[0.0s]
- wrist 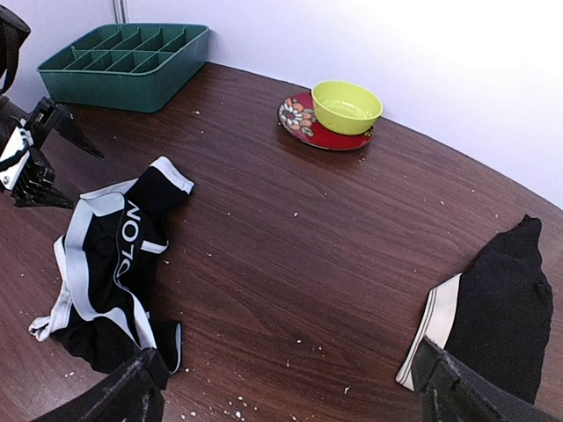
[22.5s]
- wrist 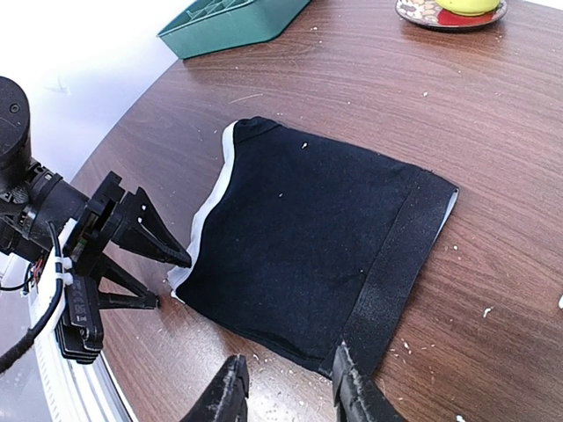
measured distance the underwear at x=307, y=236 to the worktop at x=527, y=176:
182 millimetres
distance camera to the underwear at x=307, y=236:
229 millimetres
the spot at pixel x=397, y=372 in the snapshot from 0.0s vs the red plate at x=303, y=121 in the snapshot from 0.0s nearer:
the spot at pixel x=397, y=372 in the snapshot from 0.0s
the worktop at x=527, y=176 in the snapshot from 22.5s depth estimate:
175 millimetres
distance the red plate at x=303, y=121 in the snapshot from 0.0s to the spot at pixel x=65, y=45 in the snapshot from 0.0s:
588 millimetres
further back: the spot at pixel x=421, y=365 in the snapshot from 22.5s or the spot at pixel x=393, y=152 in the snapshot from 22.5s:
the spot at pixel x=393, y=152 in the snapshot from 22.5s
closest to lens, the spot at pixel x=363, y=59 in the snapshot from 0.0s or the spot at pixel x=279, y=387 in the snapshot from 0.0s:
the spot at pixel x=279, y=387 in the snapshot from 0.0s
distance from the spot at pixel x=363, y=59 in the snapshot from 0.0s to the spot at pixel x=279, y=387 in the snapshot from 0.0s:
499 millimetres
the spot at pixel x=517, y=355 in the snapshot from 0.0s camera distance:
257 millimetres
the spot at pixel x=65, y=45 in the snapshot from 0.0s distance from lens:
484 millimetres
